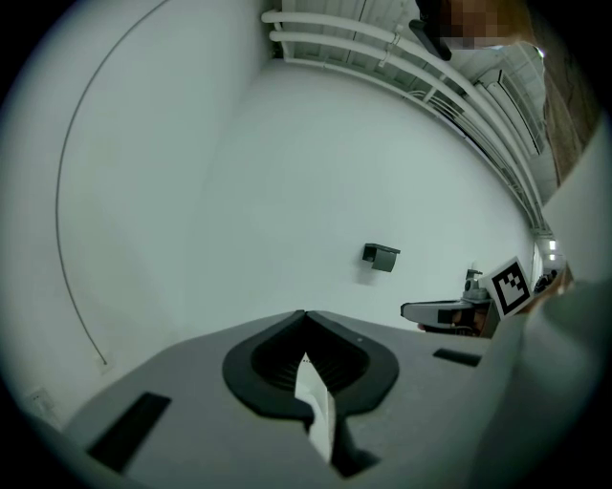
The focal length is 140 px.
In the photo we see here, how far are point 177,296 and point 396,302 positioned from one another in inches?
55.10

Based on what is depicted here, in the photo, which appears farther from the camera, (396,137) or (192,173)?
(396,137)

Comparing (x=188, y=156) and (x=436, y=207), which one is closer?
(x=188, y=156)

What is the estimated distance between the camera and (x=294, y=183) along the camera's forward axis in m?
0.822

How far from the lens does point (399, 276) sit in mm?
847

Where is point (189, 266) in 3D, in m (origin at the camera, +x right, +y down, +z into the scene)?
(-0.739, 0.161, 0.763)

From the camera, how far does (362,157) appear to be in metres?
0.856

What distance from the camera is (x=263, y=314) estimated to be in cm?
78.7

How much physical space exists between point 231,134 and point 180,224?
27.72 inches

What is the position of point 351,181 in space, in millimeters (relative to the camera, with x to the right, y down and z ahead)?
(282, -375, 844)

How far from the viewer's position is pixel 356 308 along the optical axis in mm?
823

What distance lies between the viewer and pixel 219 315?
2.520 ft

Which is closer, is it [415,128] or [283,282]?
[283,282]

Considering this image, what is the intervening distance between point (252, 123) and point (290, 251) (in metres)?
0.939

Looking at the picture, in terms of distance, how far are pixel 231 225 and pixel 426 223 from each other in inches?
52.24

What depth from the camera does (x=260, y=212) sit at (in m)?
0.805

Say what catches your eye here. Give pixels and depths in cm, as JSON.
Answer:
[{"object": "small black holder", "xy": [382, 255], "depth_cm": 73.6}]

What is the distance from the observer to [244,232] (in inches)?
31.30
